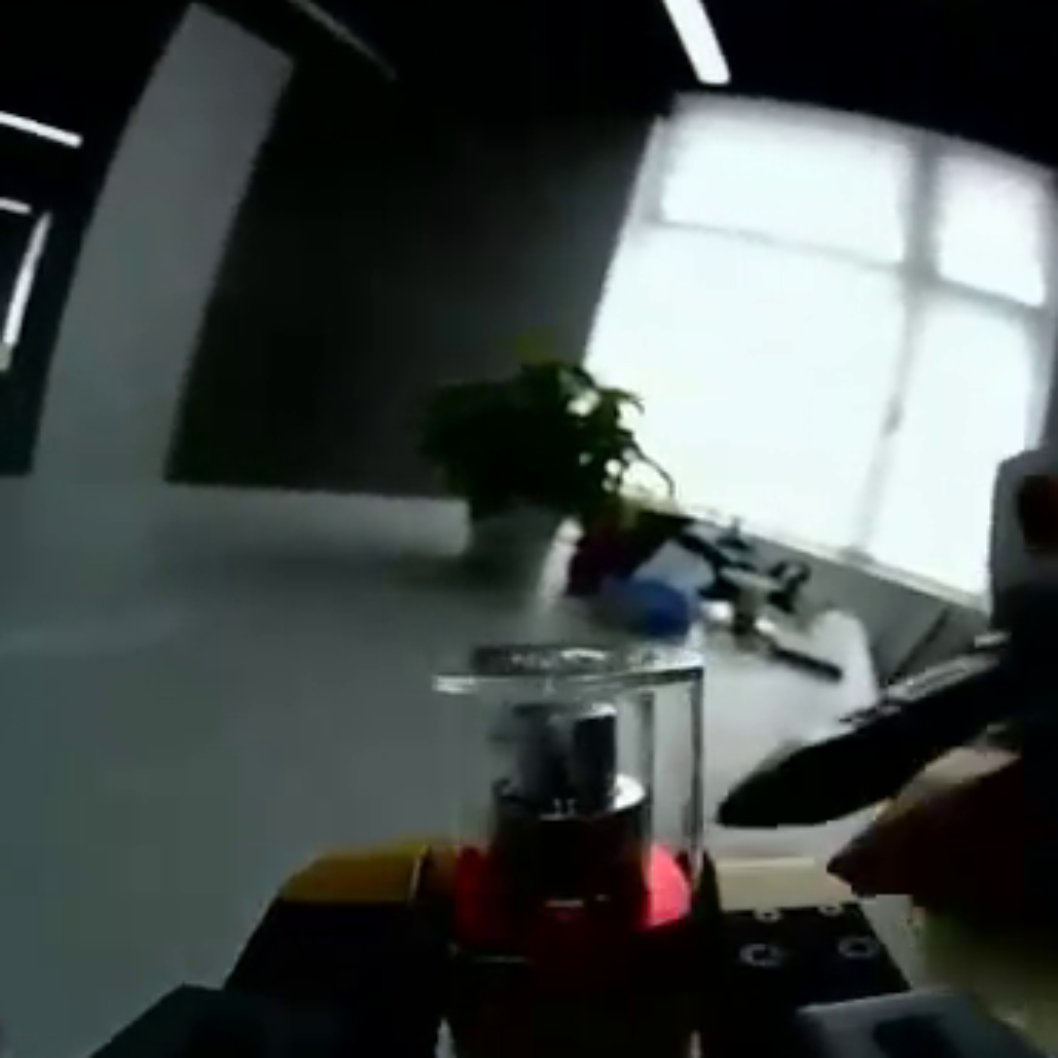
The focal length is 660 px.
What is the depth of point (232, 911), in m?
0.219
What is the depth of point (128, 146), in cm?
169.1
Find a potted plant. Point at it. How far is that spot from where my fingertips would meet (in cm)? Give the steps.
Where the fingertips would meet: at (532, 822), depth ≈ 12.4 cm
Potted plant: at (538, 448), depth ≈ 94.3 cm
Forward = object depth - fingertip depth = 94.3 - 12.4 = 81.9 cm
Right of the fingertips ≈ -0.7 cm
Down from the fingertips ≈ -22.6 cm
Straight-line distance = √(forward² + right² + down²) = √(81.9² + (-0.7)² + (-22.6)²) = 85.0 cm
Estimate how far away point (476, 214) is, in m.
2.440
